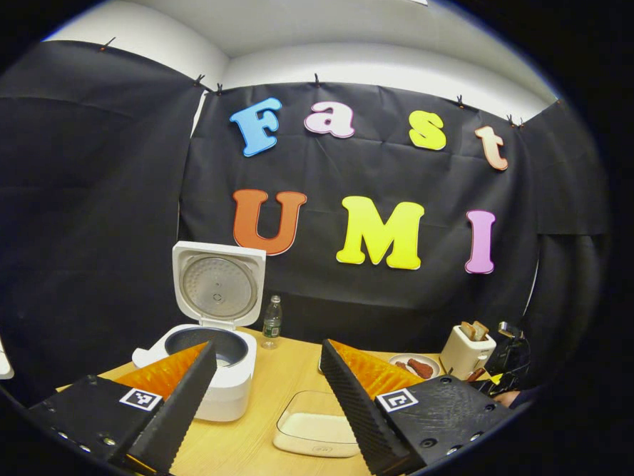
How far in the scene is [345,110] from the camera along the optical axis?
0.854m

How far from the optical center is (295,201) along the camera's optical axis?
870 millimetres

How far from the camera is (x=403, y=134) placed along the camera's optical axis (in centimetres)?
82.4

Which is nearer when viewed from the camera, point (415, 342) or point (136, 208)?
point (136, 208)

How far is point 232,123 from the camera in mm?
902

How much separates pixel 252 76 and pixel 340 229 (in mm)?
1033

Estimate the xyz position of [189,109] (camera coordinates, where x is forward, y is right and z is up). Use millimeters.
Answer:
(818, -583, 732)

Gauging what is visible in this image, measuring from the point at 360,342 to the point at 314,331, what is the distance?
201 millimetres

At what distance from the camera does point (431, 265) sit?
0.813 metres

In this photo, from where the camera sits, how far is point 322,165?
2.861ft

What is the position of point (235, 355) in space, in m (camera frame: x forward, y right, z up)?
(0.459, -0.186, -0.324)

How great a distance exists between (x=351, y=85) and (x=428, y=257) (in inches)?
36.34

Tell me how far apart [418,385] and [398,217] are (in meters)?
0.829

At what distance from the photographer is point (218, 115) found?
2.933ft

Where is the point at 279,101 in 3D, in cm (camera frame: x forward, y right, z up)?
(87.8, -14.3, 72.4)

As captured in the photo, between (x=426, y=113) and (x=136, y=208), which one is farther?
(x=426, y=113)

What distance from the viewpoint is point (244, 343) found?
1.486ft

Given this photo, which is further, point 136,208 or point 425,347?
point 425,347

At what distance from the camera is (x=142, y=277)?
73.9cm

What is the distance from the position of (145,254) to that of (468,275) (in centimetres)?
134.4

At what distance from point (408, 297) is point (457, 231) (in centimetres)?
35.9
